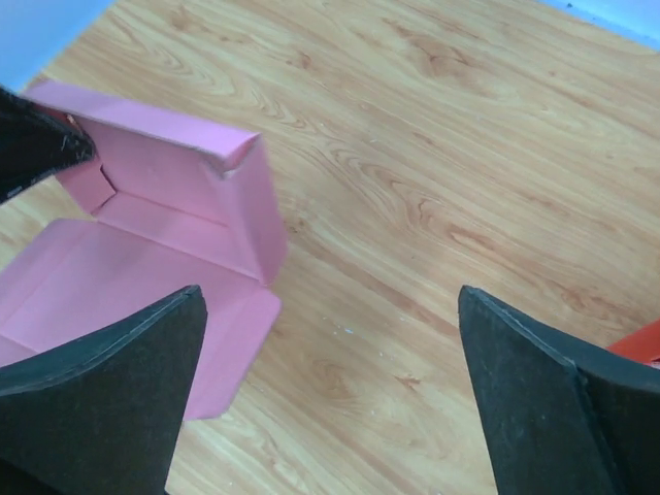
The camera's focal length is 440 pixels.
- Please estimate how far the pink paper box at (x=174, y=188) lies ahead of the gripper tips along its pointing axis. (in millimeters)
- 100 mm
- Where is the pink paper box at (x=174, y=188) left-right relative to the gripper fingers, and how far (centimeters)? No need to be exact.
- 8 cm to the left
